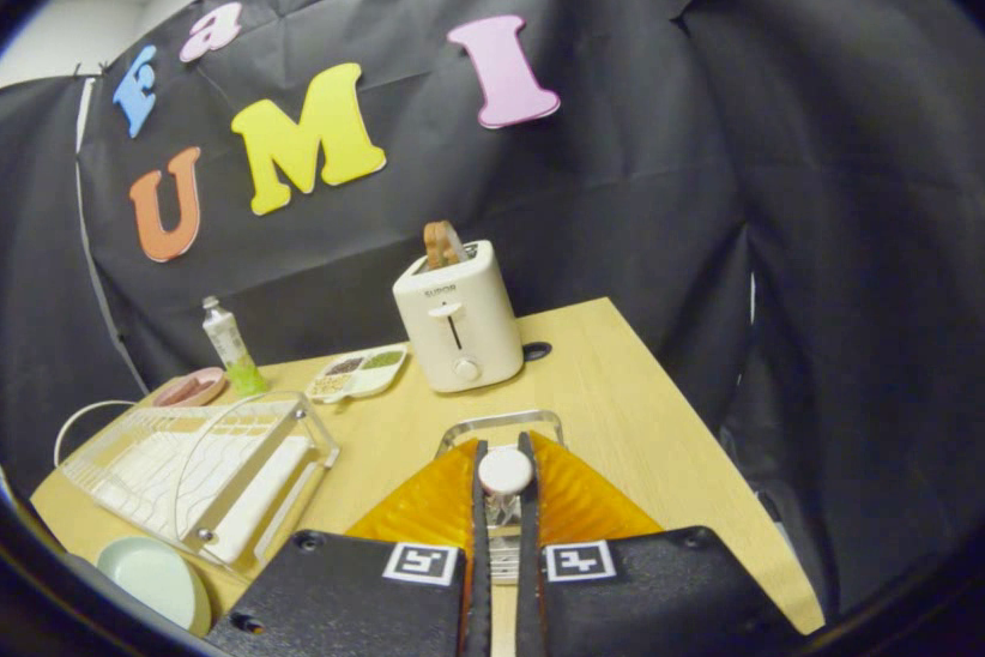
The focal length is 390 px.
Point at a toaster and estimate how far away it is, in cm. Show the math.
Position in the image: (451, 300)
Opposite edges: (408, 335), (510, 304)
Apparent size = √((510 - 408)² + (335 - 304)²) = 107 px
Real size ≈ 12.2 cm
Distance = focal length · real size / apparent size = 390 · 12.2 / 107 = 44.5 cm
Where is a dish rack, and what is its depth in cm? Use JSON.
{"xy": [242, 474], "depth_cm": 21.9}
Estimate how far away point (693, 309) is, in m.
0.757
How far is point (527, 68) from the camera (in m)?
0.635
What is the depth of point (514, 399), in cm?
40.8
